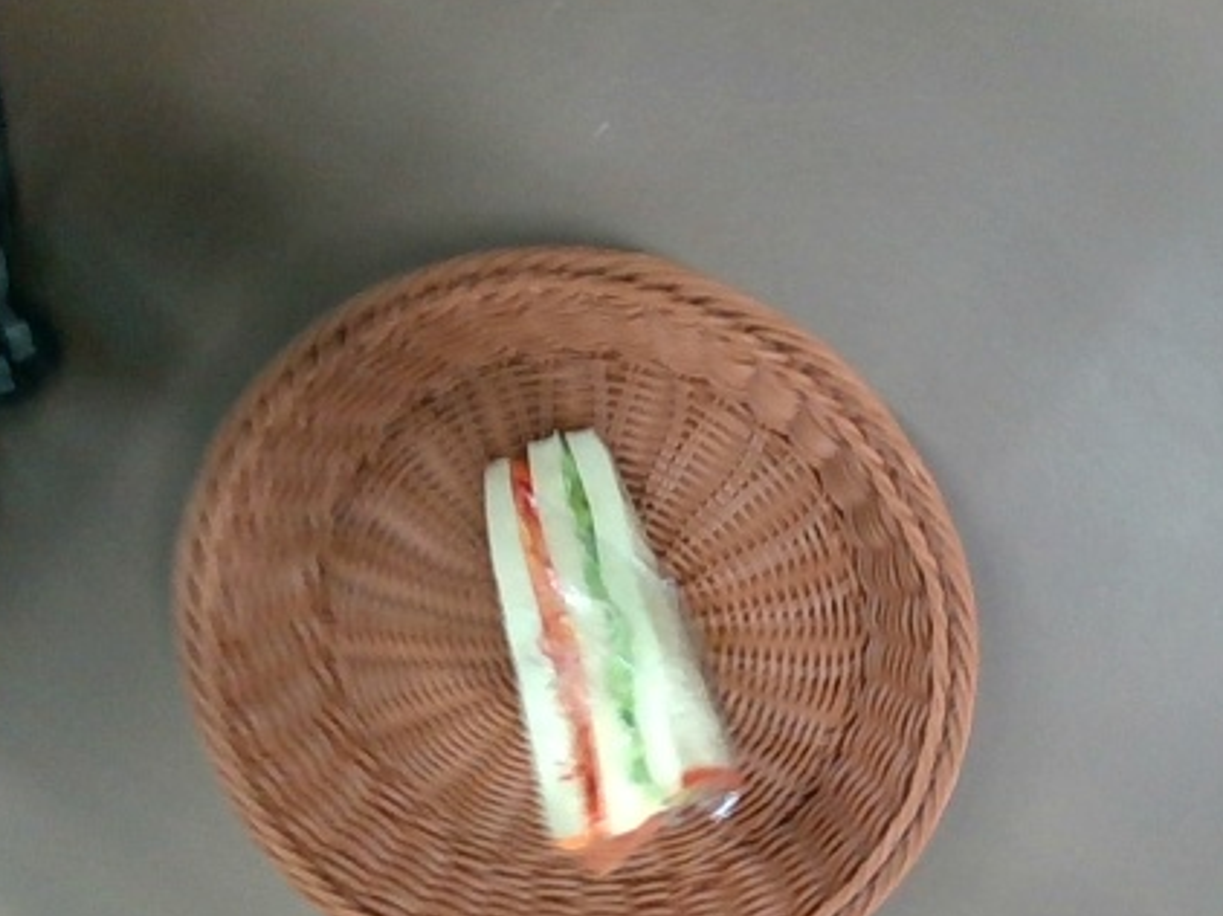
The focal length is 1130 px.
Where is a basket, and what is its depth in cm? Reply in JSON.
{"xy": [346, 740], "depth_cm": 45.7}
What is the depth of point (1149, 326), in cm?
41.6
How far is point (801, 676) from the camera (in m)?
0.444
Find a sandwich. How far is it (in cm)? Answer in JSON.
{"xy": [604, 642], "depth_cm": 36.7}
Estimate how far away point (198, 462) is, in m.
0.450
